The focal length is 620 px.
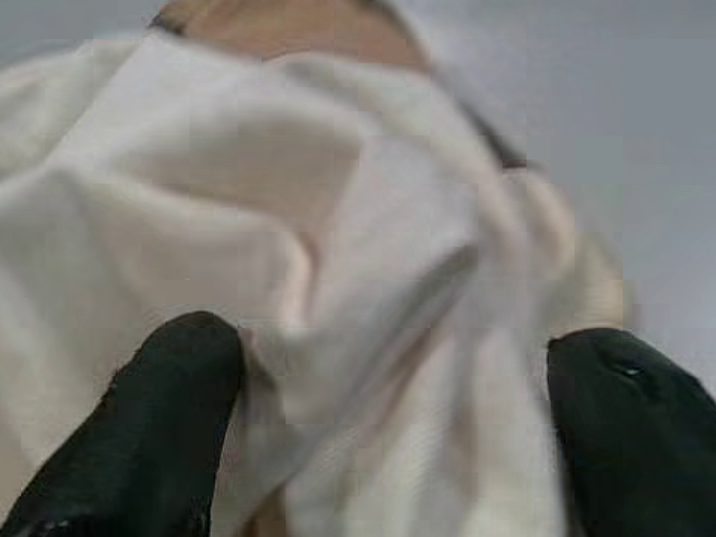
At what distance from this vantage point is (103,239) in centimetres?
10.5

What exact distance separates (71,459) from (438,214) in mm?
59

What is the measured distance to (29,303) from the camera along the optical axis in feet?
0.34

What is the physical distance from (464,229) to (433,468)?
3.4 cm

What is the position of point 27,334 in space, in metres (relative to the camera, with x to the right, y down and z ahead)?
(-0.056, 0.011, 0.100)

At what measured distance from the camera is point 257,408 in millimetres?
92

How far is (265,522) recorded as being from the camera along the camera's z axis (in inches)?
3.66

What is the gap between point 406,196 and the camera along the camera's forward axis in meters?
0.10

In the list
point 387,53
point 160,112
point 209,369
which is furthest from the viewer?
point 387,53

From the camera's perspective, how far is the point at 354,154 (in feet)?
0.34

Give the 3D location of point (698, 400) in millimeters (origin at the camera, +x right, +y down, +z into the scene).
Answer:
(41, 16, 74)

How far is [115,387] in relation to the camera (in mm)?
76

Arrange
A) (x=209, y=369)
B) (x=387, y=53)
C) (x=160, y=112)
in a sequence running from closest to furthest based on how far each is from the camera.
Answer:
(x=209, y=369)
(x=160, y=112)
(x=387, y=53)

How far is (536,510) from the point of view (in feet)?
0.26

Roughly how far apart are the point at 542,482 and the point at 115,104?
0.10 meters

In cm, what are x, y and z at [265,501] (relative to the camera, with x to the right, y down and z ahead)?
(-1.4, 3.6, 9.2)

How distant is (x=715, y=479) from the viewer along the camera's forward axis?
6.5 centimetres

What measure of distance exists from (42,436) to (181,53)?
0.263 feet

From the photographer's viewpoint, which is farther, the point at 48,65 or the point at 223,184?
the point at 48,65

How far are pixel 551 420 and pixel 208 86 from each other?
0.08 meters

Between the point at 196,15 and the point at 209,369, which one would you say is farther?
the point at 196,15

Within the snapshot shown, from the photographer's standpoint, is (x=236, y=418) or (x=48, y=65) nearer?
(x=236, y=418)

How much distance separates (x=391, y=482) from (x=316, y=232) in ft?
0.14
